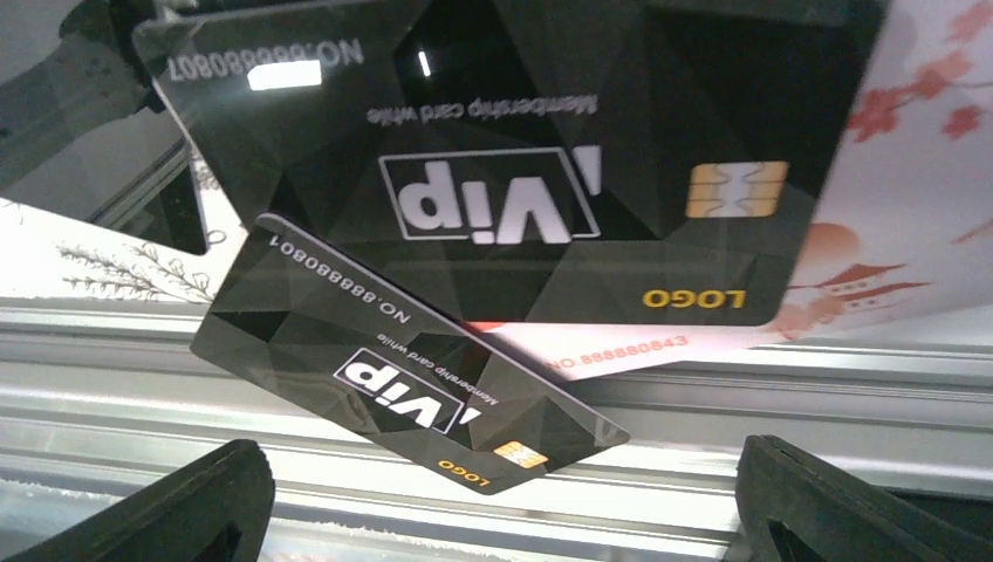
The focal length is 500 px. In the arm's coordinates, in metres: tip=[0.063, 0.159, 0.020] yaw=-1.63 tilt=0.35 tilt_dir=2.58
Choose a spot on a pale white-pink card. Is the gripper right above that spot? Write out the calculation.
Pale white-pink card: pixel (902, 211)
Spot straight below the gripper: (520, 402)
Error right in the image: about 0.050 m
Error up in the image: about 0.051 m
Image right, in the arm's axes = (cos(yaw), sin(yaw)) = (cos(-1.63), sin(-1.63)) = (-0.059, -0.998)
Image up, in the arm's axes = (-sin(yaw), cos(yaw)) = (0.998, -0.059)
Move = error right * image right + error up * image up = 0.050 * (-0.059, -0.998) + 0.051 * (0.998, -0.059) = (0.048, -0.053) m
Target = tip + move = (0.063, 0.159) + (0.048, -0.053) = (0.111, 0.106) m
Distance to move = sqrt(0.048^2 + (-0.053)^2) = 0.072 m
Lined up (within 0.02 m)? 0.072 >= 0.02, so no
